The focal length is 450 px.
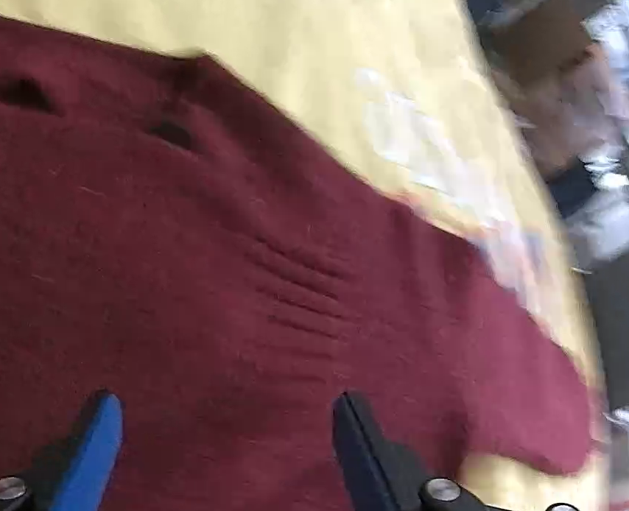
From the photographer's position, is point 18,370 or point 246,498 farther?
point 246,498

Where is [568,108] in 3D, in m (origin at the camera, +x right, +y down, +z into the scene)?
(1.051, -0.587, 1.554)

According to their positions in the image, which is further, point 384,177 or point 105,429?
point 384,177

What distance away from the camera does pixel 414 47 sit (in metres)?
0.696

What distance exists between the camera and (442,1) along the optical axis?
43.03 inches

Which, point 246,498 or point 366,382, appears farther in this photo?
point 366,382

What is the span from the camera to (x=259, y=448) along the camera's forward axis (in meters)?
0.165

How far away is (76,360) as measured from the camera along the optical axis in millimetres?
131

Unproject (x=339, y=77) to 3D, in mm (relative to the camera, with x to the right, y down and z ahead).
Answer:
(33, -188, 456)

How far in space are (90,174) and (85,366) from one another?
0.076 meters

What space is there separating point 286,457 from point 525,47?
1.973 meters

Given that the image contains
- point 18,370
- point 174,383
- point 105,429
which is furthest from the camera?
point 174,383

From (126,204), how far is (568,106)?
186.7cm

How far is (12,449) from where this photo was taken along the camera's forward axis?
106 mm

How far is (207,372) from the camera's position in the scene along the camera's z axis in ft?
0.530

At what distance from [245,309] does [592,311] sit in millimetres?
1202

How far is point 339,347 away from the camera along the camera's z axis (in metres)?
0.215

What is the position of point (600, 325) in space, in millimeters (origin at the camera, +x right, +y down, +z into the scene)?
(769, 164, 1012)

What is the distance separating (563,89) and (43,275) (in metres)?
1.853

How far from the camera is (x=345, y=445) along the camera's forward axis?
0.321 feet

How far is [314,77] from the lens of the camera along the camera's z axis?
1.364 ft

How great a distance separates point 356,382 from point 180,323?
3.82 inches

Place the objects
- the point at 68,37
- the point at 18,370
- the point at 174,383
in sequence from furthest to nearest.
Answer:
the point at 68,37 → the point at 174,383 → the point at 18,370
